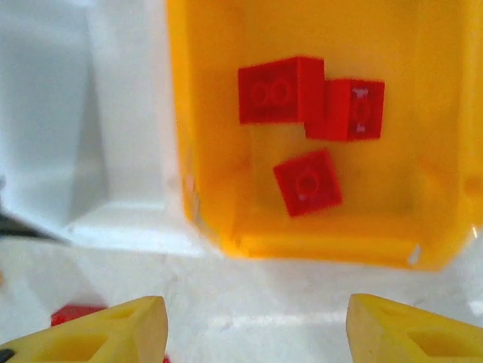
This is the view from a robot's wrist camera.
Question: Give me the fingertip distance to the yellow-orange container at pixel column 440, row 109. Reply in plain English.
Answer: The Euclidean distance from the gripper fingertips to the yellow-orange container at pixel column 440, row 109 is 4.7 inches.

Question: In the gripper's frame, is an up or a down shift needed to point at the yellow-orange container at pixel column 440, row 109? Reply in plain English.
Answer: For pointing at the yellow-orange container at pixel column 440, row 109, the required vertical shift in the gripper's own frame is up.

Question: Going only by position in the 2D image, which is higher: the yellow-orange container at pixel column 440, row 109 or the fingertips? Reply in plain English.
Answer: The yellow-orange container at pixel column 440, row 109 is higher in the 2D image.

